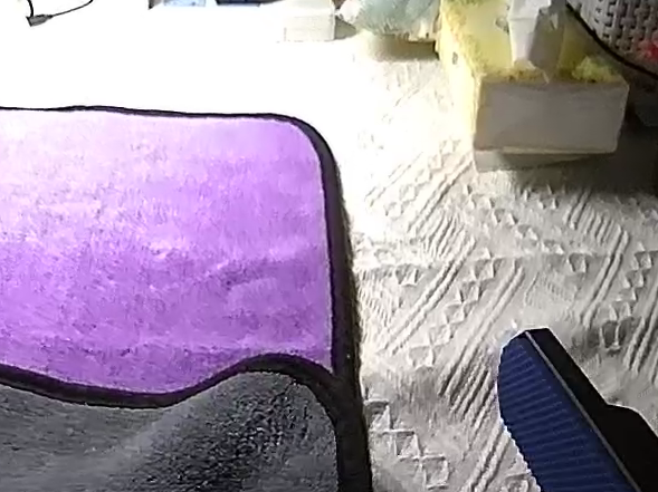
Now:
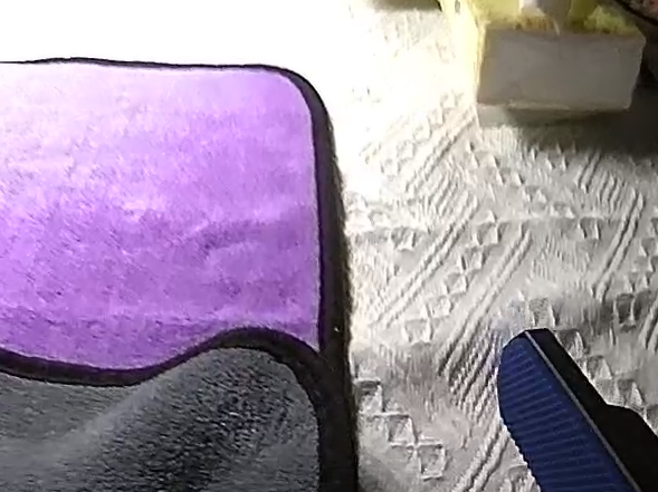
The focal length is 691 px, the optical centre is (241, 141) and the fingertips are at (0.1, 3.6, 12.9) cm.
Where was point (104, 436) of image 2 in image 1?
[144, 450]
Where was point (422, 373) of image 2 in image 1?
[425, 394]
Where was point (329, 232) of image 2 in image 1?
[338, 269]
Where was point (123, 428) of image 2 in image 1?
[161, 443]
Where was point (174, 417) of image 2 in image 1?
[208, 433]
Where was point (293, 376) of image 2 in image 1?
[312, 395]
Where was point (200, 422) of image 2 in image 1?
[231, 436]
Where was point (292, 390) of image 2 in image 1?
[312, 408]
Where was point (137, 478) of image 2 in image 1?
[177, 485]
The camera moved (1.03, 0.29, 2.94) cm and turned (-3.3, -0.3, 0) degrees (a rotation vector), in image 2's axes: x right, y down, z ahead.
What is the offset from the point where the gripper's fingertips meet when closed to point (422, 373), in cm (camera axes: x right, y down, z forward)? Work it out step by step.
In image 1: (425, 394)
Lens distortion: too large to triangulate
Depth by eye ≈ 24.4 cm
Right of the camera ≈ 6.9 cm
Down from the camera ≈ 8.8 cm
Offset = (right, down, depth) − fingertips = (6.9, 8.8, 24.4) − (0.1, 3.6, 12.9) = (6.8, 5.2, 11.5) cm
Would closing now pinch that exact spot? no
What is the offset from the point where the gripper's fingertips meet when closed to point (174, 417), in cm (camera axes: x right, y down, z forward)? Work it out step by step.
In image 1: (208, 433)
Lens distortion: large, but it has little effect on this depth
Corrected for the turn = (208, 433) rotated by (3.3, 0.3, 0) degrees = (212, 387)
Shift in x = 212 − 174 = 38 px
Pixels from centre = 212 − 241 = -29 px
Depth = (focal length × move right − pixels from centre × move ahead) ÷ shift = (691 × 1.03 − (-29) × 2.94) ÷ 38 = (711.73 − (-85.26)) ÷ 38 = 796.99 ÷ 38 = 21.0 cm
Right of the camera ≈ -2.1 cm
Down from the camera ≈ 9.0 cm
Offset = (right, down, depth) − fingertips = (-2.1, 9.0, 21.0) − (0.1, 3.6, 12.9) = (-2.2, 5.4, 8.1) cm
Would closing now pinch that exact spot? no
